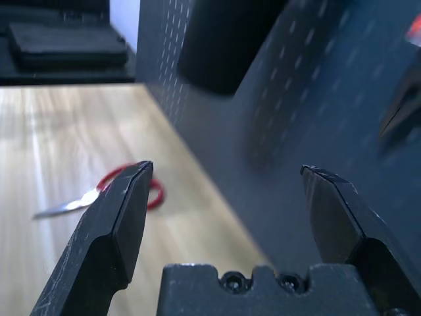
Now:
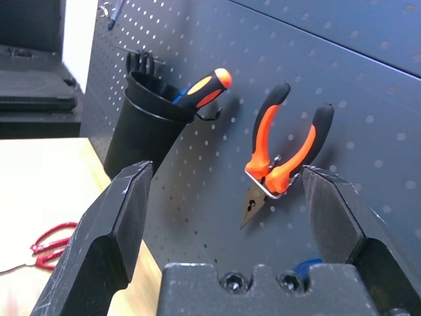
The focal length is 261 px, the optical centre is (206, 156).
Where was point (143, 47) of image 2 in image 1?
out of view
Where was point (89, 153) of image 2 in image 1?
[147, 98]
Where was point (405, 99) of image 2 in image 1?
out of view
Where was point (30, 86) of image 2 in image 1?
[82, 42]
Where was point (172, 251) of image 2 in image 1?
[252, 193]
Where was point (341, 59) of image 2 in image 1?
out of view
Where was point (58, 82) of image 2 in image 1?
[109, 39]
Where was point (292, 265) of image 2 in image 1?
out of view
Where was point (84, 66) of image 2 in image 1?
[133, 21]
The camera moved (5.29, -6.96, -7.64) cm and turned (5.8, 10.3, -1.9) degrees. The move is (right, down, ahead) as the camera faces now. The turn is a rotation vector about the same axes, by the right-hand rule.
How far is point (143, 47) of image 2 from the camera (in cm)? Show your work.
Match in image 1: out of view, so can't triangulate
Depth ≈ 44.5 cm
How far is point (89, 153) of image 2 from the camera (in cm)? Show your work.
Match in image 1: (147, 98)
Lens distortion: small
Without the rotation = (147, 98) rotated by (-5.8, -10.3, 1.9) degrees = (98, 120)
Disparity in y = 120 − 153 = -33 px
Pixels from centre = 120 − 156 = -36 px
Depth = (focal length × move down − pixels from centre × move ahead) ÷ disparity = (261 × (-6.96) − (-36) × (-7.64)) ÷ (-33) = (-1816.56 − 275.04) ÷ (-33) = -2091.6 ÷ (-33) = 63.4 cm
